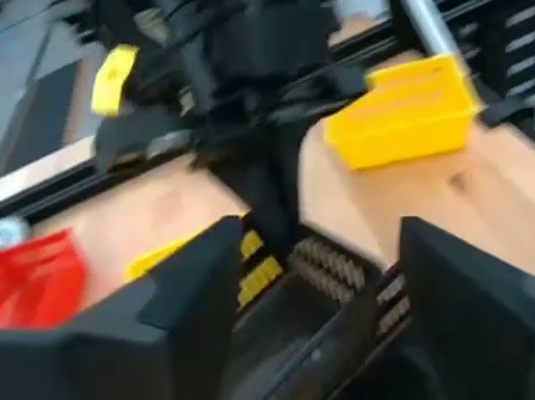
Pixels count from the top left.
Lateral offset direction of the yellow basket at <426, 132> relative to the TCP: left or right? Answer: right
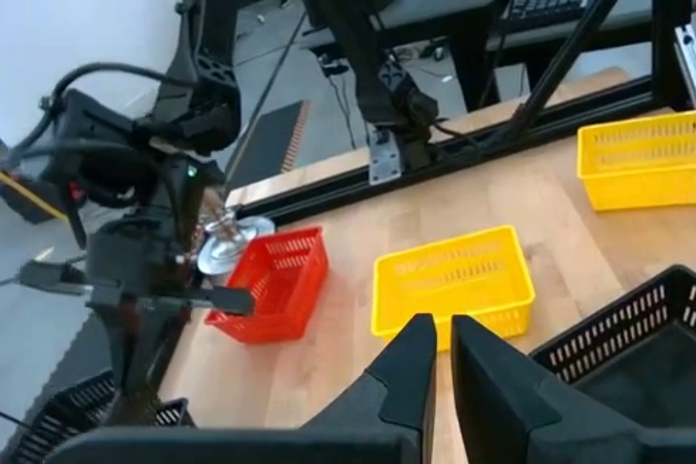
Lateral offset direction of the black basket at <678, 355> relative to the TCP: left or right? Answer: right
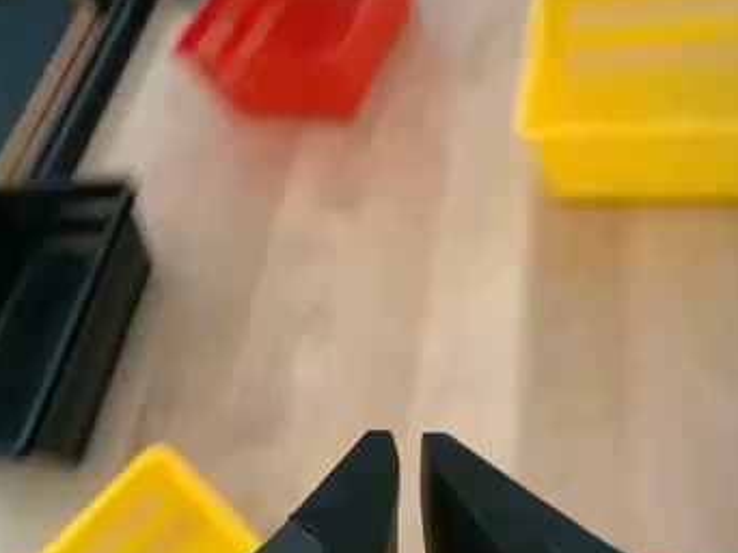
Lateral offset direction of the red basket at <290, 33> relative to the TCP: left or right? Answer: left
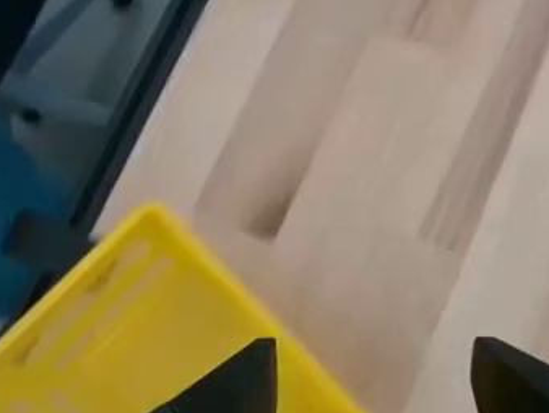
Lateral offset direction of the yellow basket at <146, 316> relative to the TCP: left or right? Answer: left
